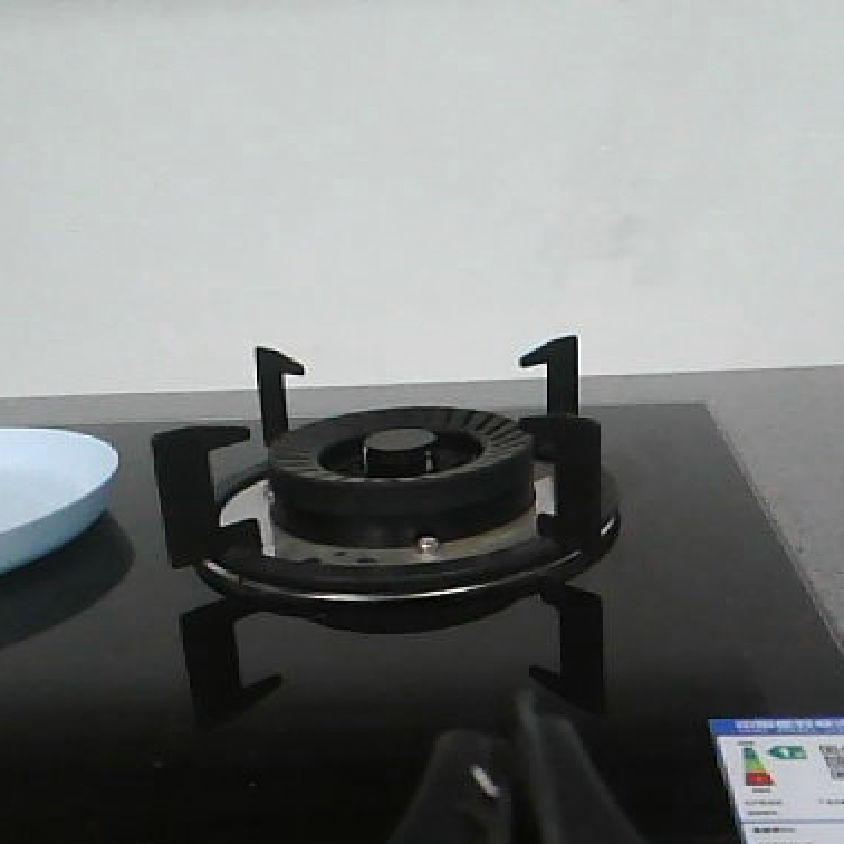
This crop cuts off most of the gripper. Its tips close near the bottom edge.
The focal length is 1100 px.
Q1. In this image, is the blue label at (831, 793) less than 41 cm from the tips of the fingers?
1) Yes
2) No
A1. 1)

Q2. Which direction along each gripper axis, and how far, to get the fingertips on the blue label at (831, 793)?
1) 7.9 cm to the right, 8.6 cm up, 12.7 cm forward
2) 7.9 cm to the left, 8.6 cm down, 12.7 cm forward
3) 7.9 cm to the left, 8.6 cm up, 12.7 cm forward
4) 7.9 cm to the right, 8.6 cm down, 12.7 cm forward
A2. 4)

